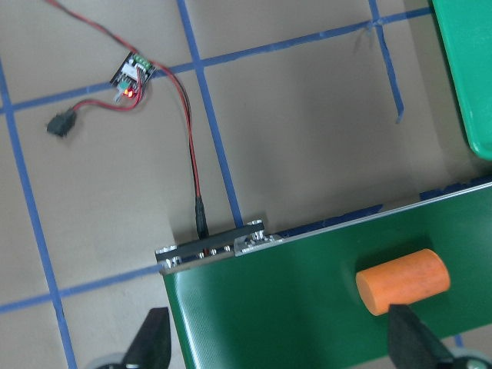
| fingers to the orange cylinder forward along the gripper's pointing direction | 20 cm |
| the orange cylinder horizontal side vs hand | right |
